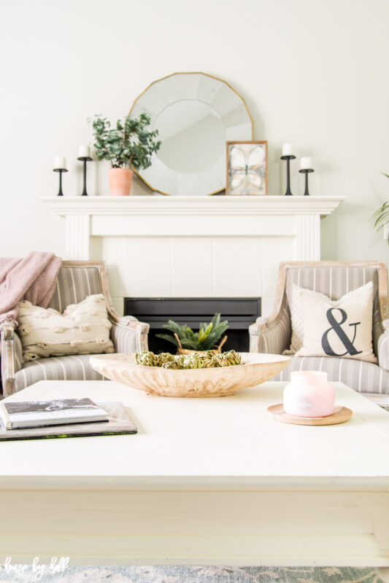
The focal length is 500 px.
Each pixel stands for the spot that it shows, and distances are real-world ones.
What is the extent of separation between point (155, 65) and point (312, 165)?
46.0 inches

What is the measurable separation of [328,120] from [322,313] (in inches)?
56.1

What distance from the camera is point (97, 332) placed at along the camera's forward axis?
7.89ft

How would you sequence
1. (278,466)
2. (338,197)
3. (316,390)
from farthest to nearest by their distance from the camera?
(338,197)
(316,390)
(278,466)

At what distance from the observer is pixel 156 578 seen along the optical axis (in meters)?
1.14

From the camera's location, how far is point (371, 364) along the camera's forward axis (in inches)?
82.7

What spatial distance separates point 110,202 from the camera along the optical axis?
9.57 ft

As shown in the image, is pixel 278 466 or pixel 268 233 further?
pixel 268 233

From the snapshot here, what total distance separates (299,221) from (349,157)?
578 millimetres

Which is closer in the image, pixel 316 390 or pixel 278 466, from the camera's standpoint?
pixel 278 466

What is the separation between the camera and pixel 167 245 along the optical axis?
3.00 metres

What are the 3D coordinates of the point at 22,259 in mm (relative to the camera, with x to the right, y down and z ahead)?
(-916, -169, 2650)

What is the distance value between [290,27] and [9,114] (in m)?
1.86

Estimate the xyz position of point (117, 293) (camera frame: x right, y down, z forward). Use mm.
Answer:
(-467, 11, 3010)

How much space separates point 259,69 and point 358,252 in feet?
4.29

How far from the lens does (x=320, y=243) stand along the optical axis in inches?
118

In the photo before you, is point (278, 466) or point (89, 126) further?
point (89, 126)

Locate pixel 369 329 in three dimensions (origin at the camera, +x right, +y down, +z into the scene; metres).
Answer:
(0.82, 0.18, 2.32)

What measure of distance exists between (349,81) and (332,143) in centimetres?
40

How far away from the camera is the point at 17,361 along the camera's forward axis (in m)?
2.07

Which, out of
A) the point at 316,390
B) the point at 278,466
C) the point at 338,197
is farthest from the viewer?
the point at 338,197

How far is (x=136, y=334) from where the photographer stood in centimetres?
236

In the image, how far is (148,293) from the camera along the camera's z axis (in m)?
3.01
